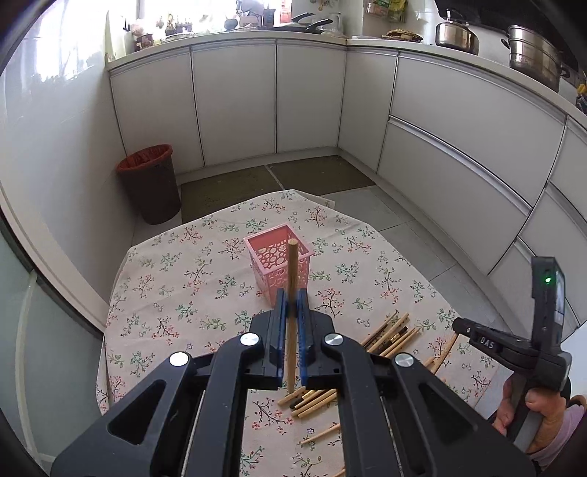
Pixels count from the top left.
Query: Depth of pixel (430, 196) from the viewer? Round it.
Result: 81 cm.
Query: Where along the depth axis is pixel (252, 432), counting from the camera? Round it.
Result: 22 cm.
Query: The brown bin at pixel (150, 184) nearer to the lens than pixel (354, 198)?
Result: Yes.
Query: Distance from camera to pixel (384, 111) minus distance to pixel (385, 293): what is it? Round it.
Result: 49 cm.
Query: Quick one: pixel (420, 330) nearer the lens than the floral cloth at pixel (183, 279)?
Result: Yes.
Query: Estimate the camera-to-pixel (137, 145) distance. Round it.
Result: 85 cm.
